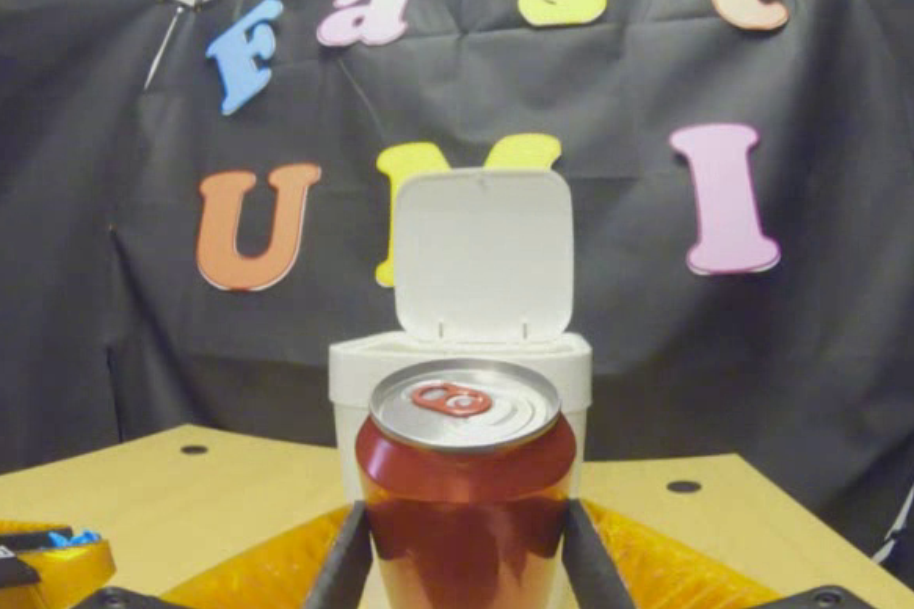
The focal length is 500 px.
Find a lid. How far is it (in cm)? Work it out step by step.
Position in the image: (486, 220)
Edges: (394, 255), (573, 255)
Apparent size = 573 - 394 = 179 px
Real size ≈ 19.5 cm
Depth = focal length × real size / apparent size = 500 × 19.5 / 179 = 54.5 cm
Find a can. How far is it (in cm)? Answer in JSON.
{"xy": [464, 435], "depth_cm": 11.5}
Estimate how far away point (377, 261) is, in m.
0.95
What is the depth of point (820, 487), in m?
0.71
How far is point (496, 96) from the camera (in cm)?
94.3
